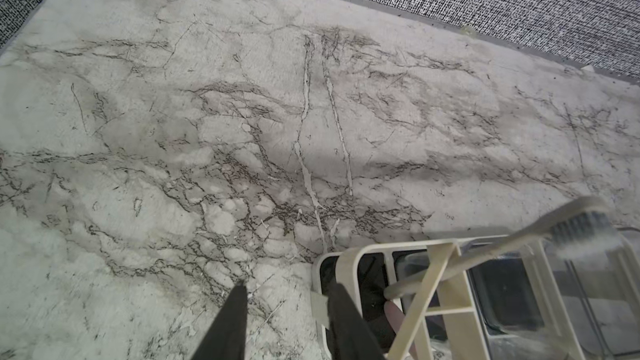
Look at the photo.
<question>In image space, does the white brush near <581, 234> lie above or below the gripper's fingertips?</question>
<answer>above</answer>
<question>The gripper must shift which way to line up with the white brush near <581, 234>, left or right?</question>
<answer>right</answer>
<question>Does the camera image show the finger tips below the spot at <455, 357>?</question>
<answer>no</answer>
